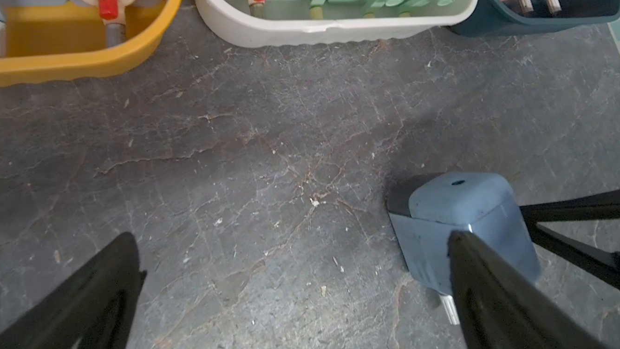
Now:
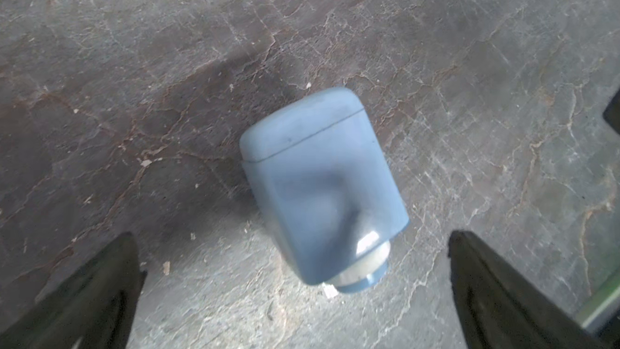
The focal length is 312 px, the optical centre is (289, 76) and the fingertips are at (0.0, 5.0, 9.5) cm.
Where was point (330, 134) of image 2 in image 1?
[499, 211]
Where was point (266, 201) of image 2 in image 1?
[444, 256]
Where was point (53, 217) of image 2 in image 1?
[254, 233]
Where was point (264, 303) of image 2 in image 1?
[385, 335]
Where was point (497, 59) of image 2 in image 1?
[547, 172]
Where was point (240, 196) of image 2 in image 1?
[374, 244]
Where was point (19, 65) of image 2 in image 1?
[241, 109]
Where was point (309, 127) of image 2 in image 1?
[490, 204]
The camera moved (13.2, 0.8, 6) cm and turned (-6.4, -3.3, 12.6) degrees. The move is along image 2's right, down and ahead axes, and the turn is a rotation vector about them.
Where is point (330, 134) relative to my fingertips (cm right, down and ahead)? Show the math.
Match in image 1: (499, 211)
Lens distortion: small
Corrected for the turn = (499, 211) rotated by (6.4, 3.3, -12.6) degrees = (540, 126)
Shift in x = 540 - 330 = 210 px
Pixels from centre = 540 - 289 = 251 px
Depth = (focal length · move right - pixels from centre · move ahead) / shift = (312 · 13.2 - 251 · 6) / 210 = (4118.4 - 1506) / 210 = 2612.4 / 210 = 12.4 cm
Right of the camera = (x - centre x) · depth / focal length = (330 - 289) · 12.4 / 312 = 1.6 cm
Down from the camera = (y - centre y) · depth / focal length = (134 - 76) · 12.4 / 312 = 2.3 cm
From the fingertips = (right, down, depth) - fingertips = (1.6, 2.3, 12.4) - (0.0, 5.0, 9.5) = (1.6, -2.7, 2.9) cm
Between the fingers? no
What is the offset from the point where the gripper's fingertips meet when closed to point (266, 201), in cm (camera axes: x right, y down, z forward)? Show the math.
Match in image 1: (444, 256)
Lens distortion: small
Corrected for the turn = (444, 256) rotated by (6.4, 3.3, -12.6) degrees = (490, 179)
Shift in x = 490 - 266 = 224 px
Pixels from centre = 490 - 289 = 201 px
Depth = (focal length · move right - pixels from centre · move ahead) / shift = (312 · 13.2 - 201 · 6) / 224 = (4118.4 - 1206) / 224 = 2912.4 / 224 = 13.0 cm
Right of the camera ≈ -0.9 cm
Down from the camera ≈ 4.9 cm
From the fingertips = (right, down, depth) - fingertips = (-0.9, 4.9, 13.0) - (0.0, 5.0, 9.5) = (-0.9, -0.1, 3.5) cm
Between the fingers? no
